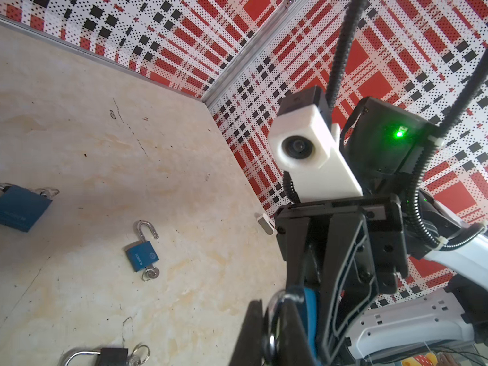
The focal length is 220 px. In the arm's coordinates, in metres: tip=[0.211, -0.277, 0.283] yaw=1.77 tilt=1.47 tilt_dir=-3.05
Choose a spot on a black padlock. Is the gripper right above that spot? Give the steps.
Black padlock: at (106, 365)
Spot straight below the gripper: below the picture
Error right in the picture ≈ 0.017 m
Error up in the picture ≈ 0.048 m
Picture right, in the arm's axes = (cos(yaw), sin(yaw)) = (cos(1.77), sin(1.77)) = (-0.198, 0.980)
Picture up, in the arm's axes = (-sin(yaw), cos(yaw)) = (-0.980, -0.198)
Move = error right · picture right + error up · picture up = 0.017 · (-0.198, 0.980) + 0.048 · (-0.980, -0.198) = (-0.050, 0.007) m
New position = tip + move = (0.211, -0.277) + (-0.050, 0.007) = (0.161, -0.270) m
Distance to move = √((-0.050)² + 0.007²) = 0.050 m
Lined up (within 0.02 m)? 0.050 ≥ 0.02, so no
